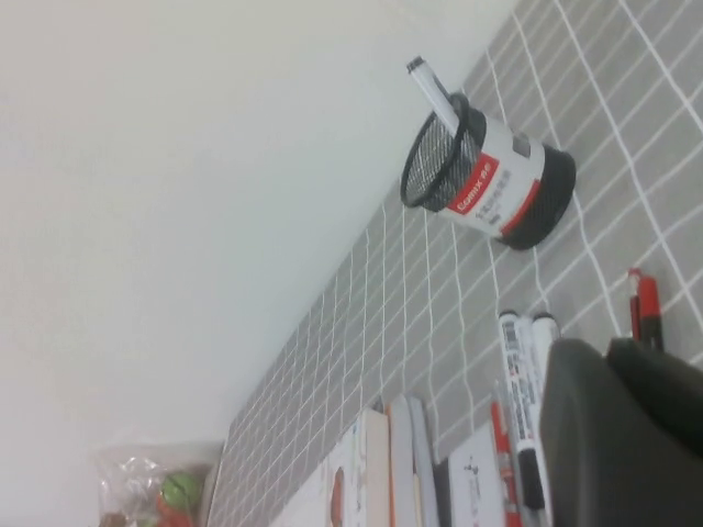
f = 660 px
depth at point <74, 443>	133.0 cm
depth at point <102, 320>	108.1 cm
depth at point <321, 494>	54.5 cm
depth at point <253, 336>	111.9 cm
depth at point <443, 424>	53.1 cm
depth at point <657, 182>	39.7 cm
